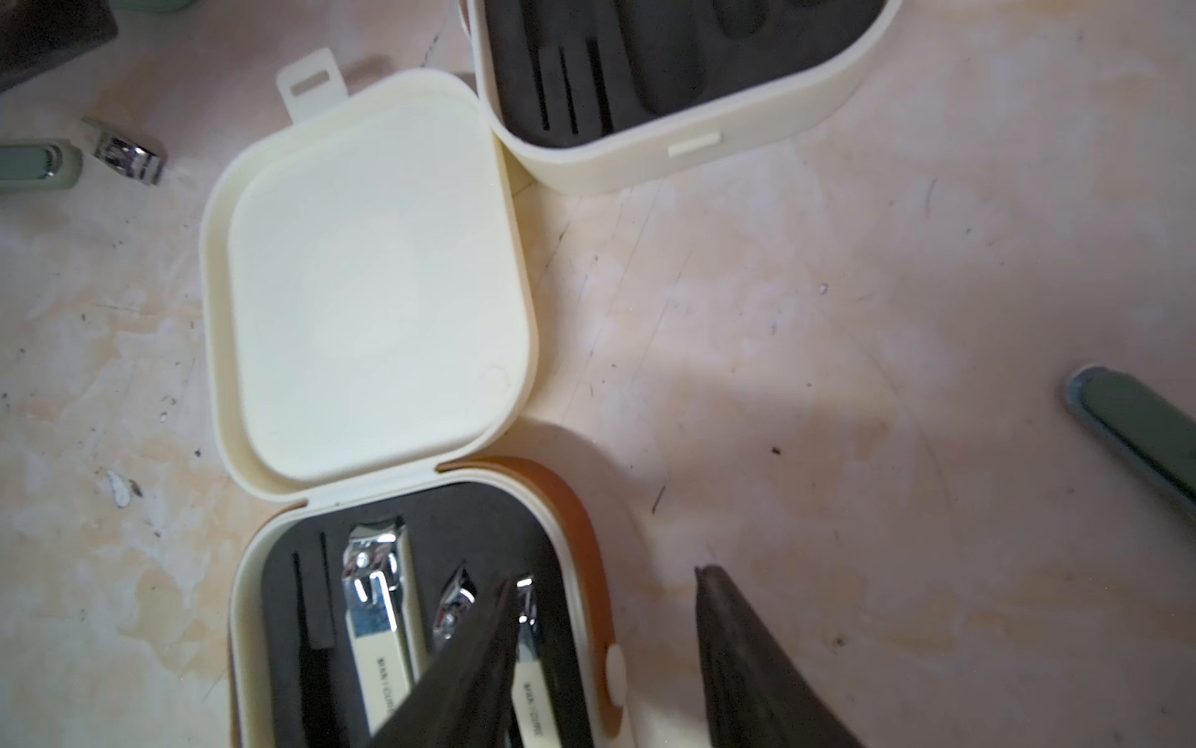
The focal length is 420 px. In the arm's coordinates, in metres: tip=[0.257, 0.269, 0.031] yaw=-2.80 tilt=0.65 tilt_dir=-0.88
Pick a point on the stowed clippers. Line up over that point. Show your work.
Stowed clippers: pixel (375, 603)
Spot straight below the gripper: (620, 576)
Gap right in the picture: about -0.064 m
Gap up in the picture: about -0.006 m
Picture right, in the arm's axes = (cos(yaw), sin(yaw)) = (cos(-2.80), sin(-2.80)) = (-0.942, -0.335)
Picture up, in the arm's axes = (-sin(yaw), cos(yaw)) = (0.335, -0.942)
Move = gap right * picture right + gap up * picture up = -0.064 * (-0.942, -0.335) + (-0.006) * (0.335, -0.942) = (0.058, 0.027) m
New position = tip + move = (0.257, 0.269) + (0.058, 0.027) = (0.315, 0.296) m
Distance to move = sqrt(0.058^2 + 0.027^2) = 0.064 m
Lined up before moving (within 0.02 m)? 0.064 >= 0.02, so no
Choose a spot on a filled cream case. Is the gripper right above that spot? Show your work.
Filled cream case: pixel (382, 310)
Spot straight below the gripper: (620, 576)
Gap right in the picture: about -0.073 m
Gap up in the picture: about 0.072 m
Picture right, in the arm's axes = (cos(yaw), sin(yaw)) = (cos(-2.80), sin(-2.80)) = (-0.942, -0.335)
Picture up, in the arm's axes = (-sin(yaw), cos(yaw)) = (0.335, -0.942)
Move = gap right * picture right + gap up * picture up = -0.073 * (-0.942, -0.335) + 0.072 * (0.335, -0.942) = (0.093, -0.043) m
New position = tip + move = (0.257, 0.269) + (0.093, -0.043) = (0.350, 0.226) m
Distance to move = sqrt(0.093^2 + (-0.043)^2) = 0.102 m
Lined up (within 0.02 m)? 0.102 >= 0.02, so no
